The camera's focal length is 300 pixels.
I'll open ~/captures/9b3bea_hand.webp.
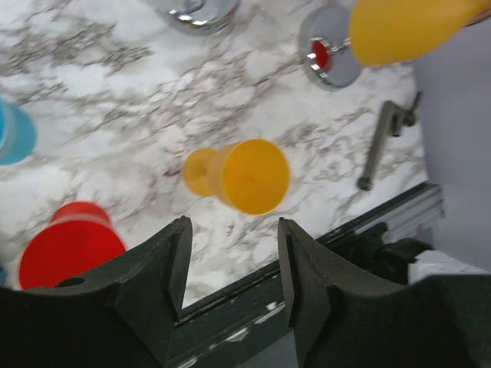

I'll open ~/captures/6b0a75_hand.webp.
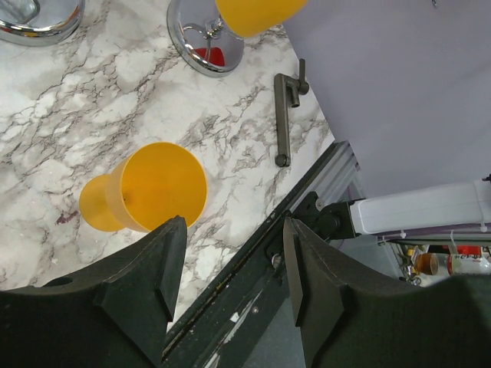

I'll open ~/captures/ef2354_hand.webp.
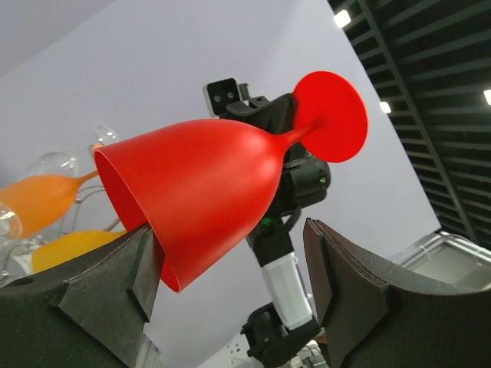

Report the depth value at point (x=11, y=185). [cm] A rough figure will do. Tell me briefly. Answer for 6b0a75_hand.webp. The distance between the lens and point (x=11, y=185) is 32 cm.
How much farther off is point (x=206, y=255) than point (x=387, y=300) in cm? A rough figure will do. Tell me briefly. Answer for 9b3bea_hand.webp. Behind point (x=387, y=300), at a greater camera distance, sits point (x=206, y=255), by 44 cm.
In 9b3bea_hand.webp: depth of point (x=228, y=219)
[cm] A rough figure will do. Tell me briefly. Point (x=228, y=219) appears at a camera distance of 49 cm.
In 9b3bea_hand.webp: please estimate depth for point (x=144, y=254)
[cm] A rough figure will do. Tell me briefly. From where the picture was taken, point (x=144, y=254) is about 10 cm away.
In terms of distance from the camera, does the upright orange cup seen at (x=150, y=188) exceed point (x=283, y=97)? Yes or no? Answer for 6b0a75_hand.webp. No
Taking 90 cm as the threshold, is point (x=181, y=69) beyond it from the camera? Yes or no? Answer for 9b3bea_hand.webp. No
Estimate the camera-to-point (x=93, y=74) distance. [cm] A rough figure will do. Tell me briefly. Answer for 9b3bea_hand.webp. Measured from the camera, point (x=93, y=74) is 39 cm away.
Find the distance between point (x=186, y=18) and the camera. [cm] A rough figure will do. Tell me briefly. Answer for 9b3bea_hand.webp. Seen from the camera, point (x=186, y=18) lies at a depth of 42 cm.
